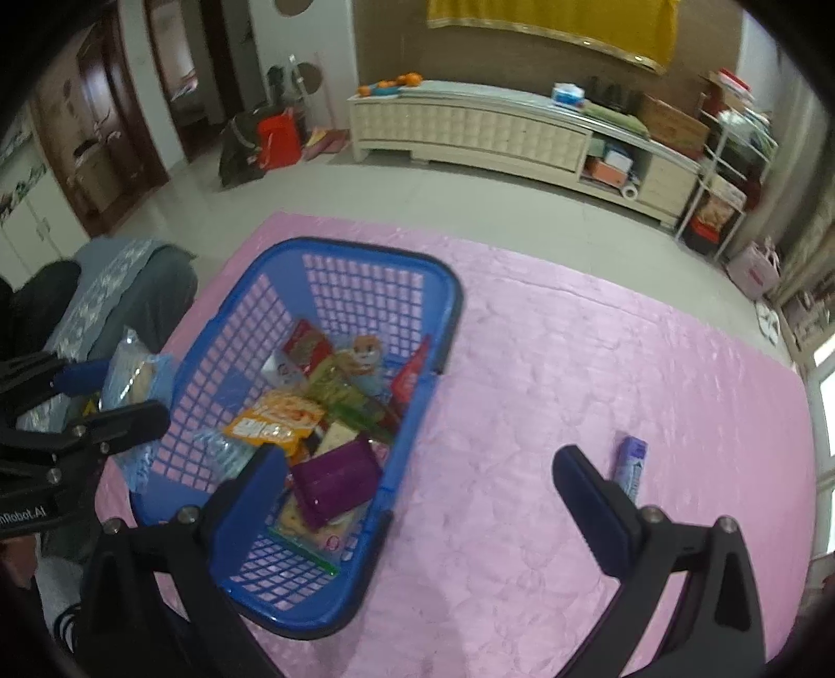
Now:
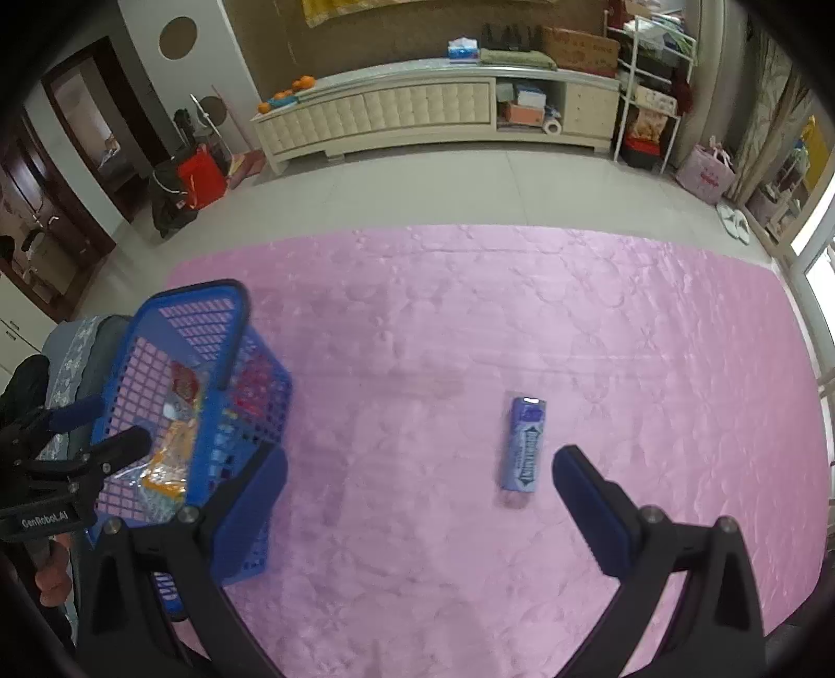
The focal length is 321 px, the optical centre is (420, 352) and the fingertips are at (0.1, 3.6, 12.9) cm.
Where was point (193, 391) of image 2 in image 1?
[316, 359]
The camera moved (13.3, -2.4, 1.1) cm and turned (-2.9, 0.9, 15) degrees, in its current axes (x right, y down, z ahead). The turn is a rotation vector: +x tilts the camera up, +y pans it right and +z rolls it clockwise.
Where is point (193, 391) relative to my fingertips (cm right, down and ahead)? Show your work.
In image 1: (316, 359)
Lens distortion: too large to triangulate
Estimated depth ≈ 25.4 cm
Right of the camera ≈ -22.0 cm
Down from the camera ≈ 3.7 cm
From the fingertips = (right, down, depth) − fingertips = (-22.0, 3.7, 25.4) − (0.1, 3.6, 12.9) = (-22.1, 0.1, 12.5) cm
If I closed now, would that point be between the fingertips? no
